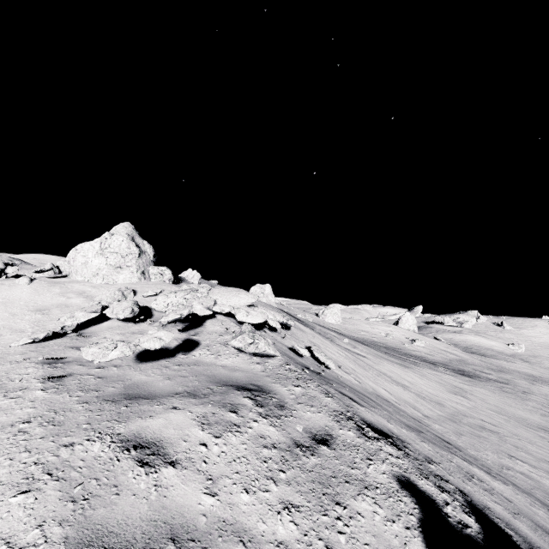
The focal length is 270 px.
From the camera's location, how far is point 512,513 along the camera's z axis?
4.48 meters

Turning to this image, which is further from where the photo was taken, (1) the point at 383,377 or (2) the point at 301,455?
(1) the point at 383,377

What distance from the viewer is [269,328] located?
34.1ft

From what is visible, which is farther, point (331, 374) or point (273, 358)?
point (331, 374)

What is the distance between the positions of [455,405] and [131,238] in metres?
17.2

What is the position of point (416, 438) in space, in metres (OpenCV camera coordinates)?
(2.84, 3.29, 5.49)

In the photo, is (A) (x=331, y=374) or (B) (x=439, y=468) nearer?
(B) (x=439, y=468)

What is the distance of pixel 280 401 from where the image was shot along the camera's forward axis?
4441mm

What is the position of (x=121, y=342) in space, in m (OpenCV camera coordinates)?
(-2.23, 0.99, 4.00)

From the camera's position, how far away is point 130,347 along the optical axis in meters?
3.93

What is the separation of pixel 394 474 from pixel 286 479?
5.38 feet

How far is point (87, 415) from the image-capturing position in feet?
10.7

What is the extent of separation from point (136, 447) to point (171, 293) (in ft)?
19.0

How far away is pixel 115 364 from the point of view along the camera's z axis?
16.9 feet

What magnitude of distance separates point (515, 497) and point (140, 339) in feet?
25.2

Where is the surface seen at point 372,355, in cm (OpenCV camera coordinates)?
(642, 530, 1794)

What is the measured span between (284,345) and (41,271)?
484 inches

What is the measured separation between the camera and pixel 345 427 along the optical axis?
4.33 meters

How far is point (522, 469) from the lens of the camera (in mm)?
8375

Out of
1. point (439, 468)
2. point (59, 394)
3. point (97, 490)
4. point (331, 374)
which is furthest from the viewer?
point (331, 374)

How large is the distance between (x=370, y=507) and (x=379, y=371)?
11346mm

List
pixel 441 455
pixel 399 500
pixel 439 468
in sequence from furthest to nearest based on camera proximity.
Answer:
1. pixel 441 455
2. pixel 439 468
3. pixel 399 500

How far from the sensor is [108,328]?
7.11 metres
